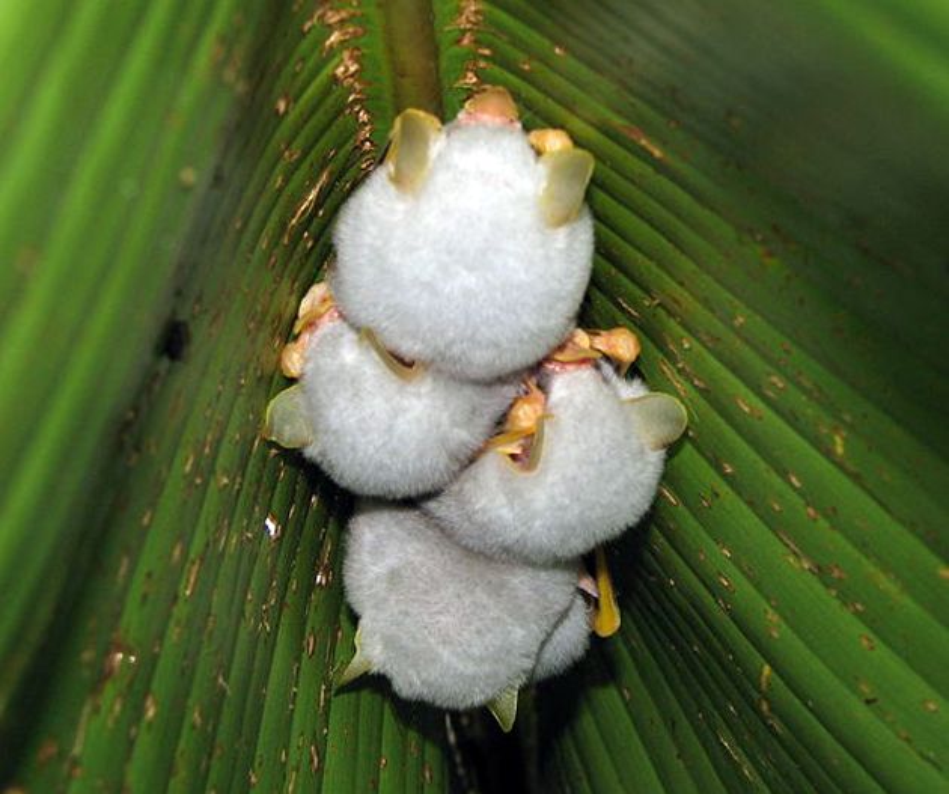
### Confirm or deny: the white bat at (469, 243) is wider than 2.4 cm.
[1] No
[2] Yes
2

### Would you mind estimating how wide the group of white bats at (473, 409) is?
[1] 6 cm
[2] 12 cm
1

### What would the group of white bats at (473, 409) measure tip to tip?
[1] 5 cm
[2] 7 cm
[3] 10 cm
3

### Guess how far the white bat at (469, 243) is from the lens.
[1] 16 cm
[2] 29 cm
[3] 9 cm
2

